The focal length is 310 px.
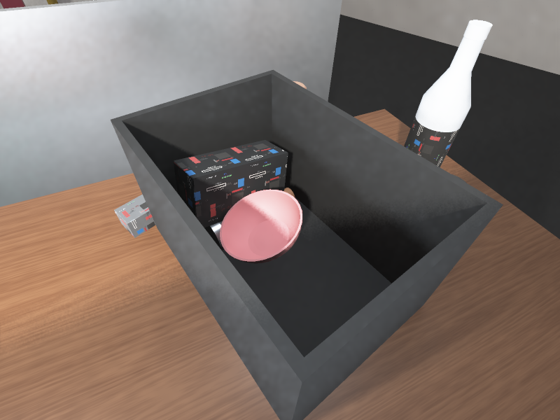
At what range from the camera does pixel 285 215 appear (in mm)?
460

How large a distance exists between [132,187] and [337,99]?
6.792 ft

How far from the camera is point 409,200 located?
1.257ft

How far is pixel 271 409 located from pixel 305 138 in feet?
1.254

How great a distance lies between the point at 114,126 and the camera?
0.391 meters

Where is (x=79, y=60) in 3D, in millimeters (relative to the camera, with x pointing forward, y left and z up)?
(726, 471, 351)

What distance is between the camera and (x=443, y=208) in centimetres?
34.9

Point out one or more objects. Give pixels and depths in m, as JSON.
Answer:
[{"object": "bottle", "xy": [447, 100], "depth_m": 0.485}, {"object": "bowl", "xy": [261, 226], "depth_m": 0.471}, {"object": "box", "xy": [228, 178], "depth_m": 0.431}]

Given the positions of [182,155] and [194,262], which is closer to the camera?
[194,262]

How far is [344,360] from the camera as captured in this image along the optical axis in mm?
260

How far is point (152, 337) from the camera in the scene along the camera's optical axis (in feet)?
1.401

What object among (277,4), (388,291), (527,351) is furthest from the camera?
(277,4)

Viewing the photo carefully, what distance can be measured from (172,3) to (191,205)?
22.93 inches

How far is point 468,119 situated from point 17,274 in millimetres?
2595

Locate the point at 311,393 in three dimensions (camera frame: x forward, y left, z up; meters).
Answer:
(0.256, -0.026, -0.152)

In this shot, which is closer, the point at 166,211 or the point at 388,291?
the point at 388,291

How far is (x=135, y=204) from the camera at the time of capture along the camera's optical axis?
1.780ft

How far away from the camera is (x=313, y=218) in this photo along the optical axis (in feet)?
1.889
